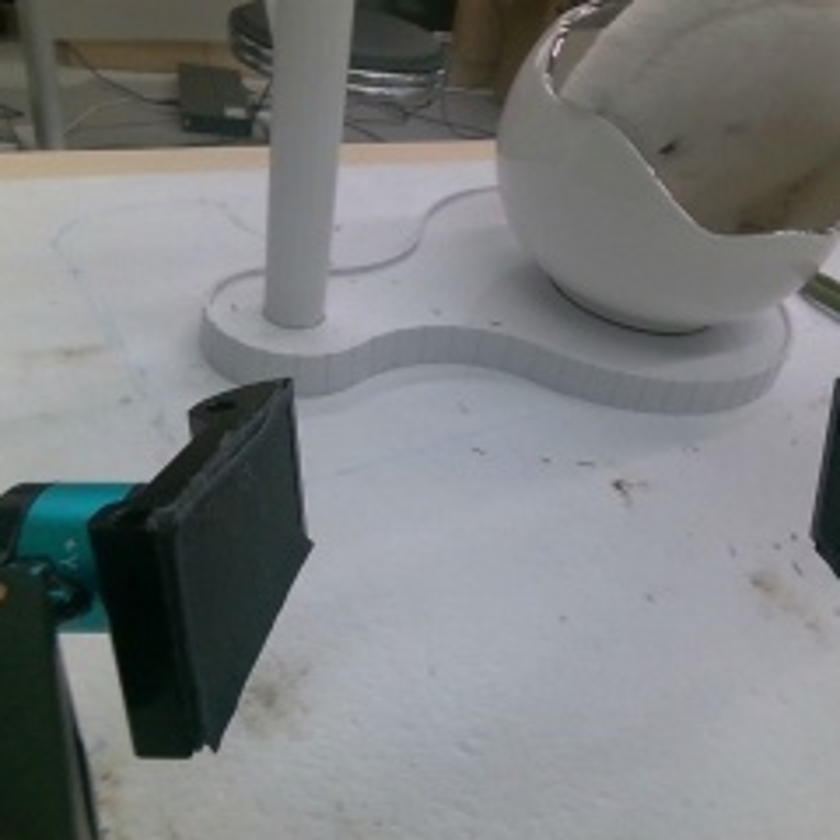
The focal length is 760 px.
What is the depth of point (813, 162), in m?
0.299
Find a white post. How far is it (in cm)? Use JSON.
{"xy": [295, 190], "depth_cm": 22.8}
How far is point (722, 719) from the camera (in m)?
0.186
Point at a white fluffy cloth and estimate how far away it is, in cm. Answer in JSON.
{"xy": [736, 85], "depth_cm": 25.2}
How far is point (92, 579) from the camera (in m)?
0.075
